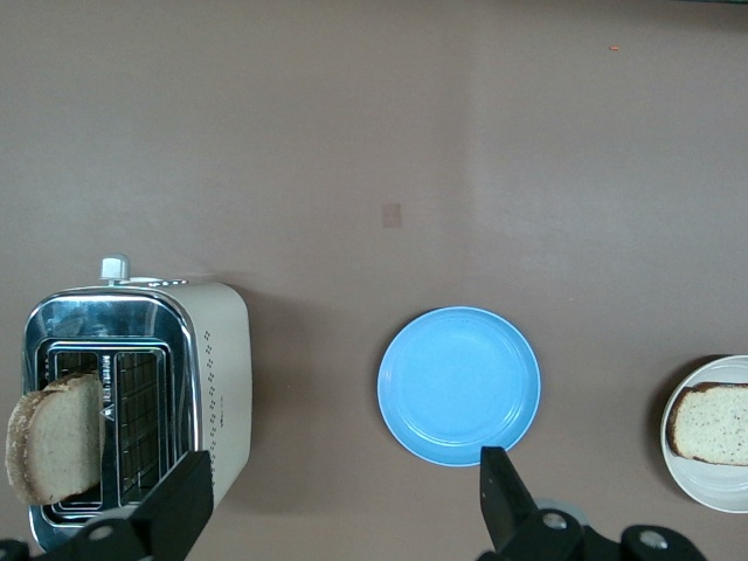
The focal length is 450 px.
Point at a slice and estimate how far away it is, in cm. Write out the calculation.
Position in the image: (53, 444)
Edge pixels: (54, 381), (54, 501)
Size in the image = 501 - 381 = 120 px
True size ≈ 9.8 cm
Distance = focal length * true size / size in the image = 450 * 9.8 / 120 = 36.8 cm
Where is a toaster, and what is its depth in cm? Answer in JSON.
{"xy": [165, 344], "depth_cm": 39.0}
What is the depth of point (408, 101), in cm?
55.6
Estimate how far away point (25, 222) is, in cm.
56.7
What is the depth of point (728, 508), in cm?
56.0
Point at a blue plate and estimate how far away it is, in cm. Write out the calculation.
Position in the image: (458, 388)
Edge pixels: (386, 420), (531, 350)
Size in the image = sqrt((531 - 386)^2 + (420 - 350)^2) = 161 px
True size ≈ 19.8 cm
Distance = focal length * true size / size in the image = 450 * 19.8 / 161 = 55.3 cm
